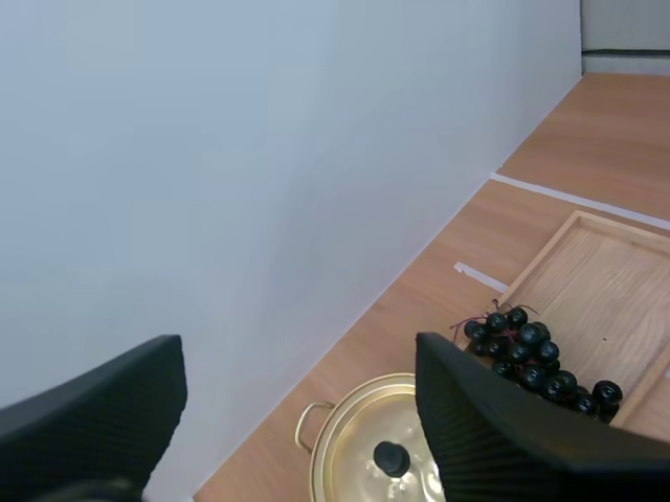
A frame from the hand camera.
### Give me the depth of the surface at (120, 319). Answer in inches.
14 inches

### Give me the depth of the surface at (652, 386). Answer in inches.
15 inches

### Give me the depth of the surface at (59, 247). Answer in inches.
12 inches

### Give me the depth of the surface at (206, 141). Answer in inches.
14 inches

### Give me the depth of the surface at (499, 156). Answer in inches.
25 inches

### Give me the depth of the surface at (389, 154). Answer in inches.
19 inches

